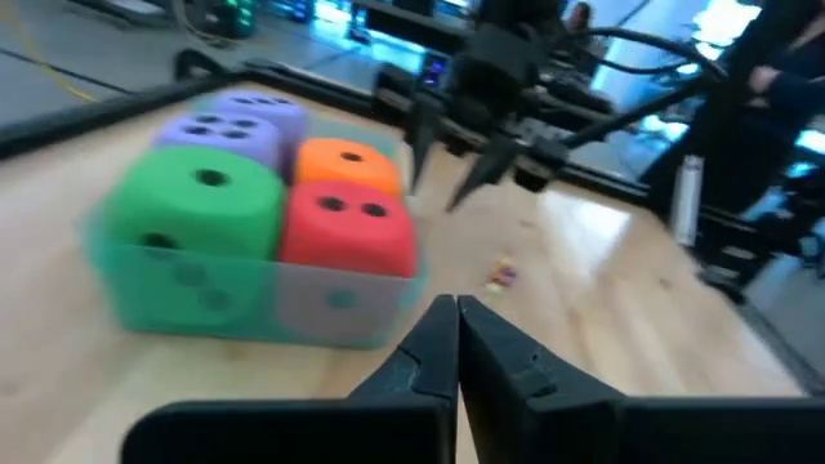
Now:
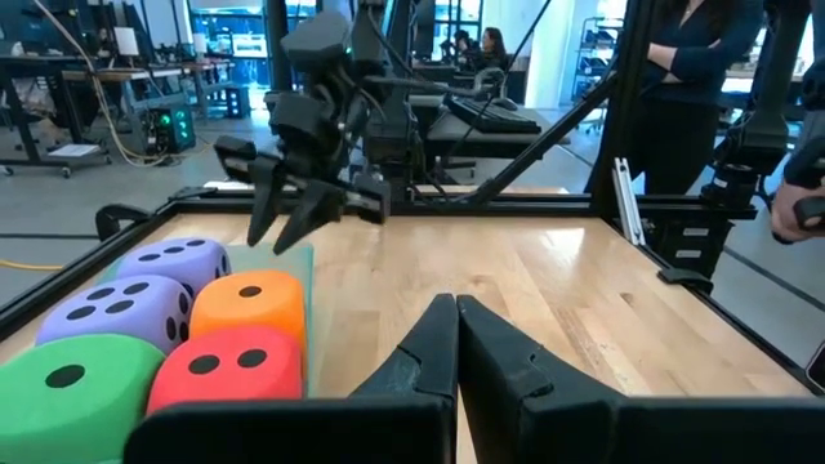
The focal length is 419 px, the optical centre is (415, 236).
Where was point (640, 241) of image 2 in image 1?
[687, 241]
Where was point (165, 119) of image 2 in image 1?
[231, 1]
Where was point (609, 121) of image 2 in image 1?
[698, 119]
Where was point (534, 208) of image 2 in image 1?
[591, 182]
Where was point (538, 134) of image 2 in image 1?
[606, 114]
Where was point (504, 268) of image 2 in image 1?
[553, 224]
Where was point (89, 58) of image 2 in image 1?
out of view
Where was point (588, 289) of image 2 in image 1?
[629, 266]
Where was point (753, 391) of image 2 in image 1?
[765, 392]
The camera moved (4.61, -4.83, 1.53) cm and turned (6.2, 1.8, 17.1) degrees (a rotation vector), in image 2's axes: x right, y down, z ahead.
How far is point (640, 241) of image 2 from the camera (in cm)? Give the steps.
Same point in image 1: (687, 241)
Lens distortion: small
Corrected for the turn = (687, 241) rotated by (-6.2, -1.8, -17.1) degrees = (664, 209)
Parallax in y = 209 − 241 = -32 px
Pixels from centre = 209 − 236 = -27 px
Depth = (focal length × move down − pixels from centre × move ahead) ÷ parallax = (419 × (-4.83) − (-27) × 1.53) ÷ (-32) = (-2023.77 − (-41.31)) ÷ (-32) = -1982.46 ÷ (-32) = 62.0 cm
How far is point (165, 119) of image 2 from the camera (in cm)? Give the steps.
Same point in image 1: (231, 1)
Lens distortion: small
Corrected for the turn = (231, 1) rotated by (-6.2, -1.8, -17.1) degrees = (171, 117)
Parallax in x = 171 − 165 = 6 px, too small to triangulate
Estimated depth ≈ 423.4 cm
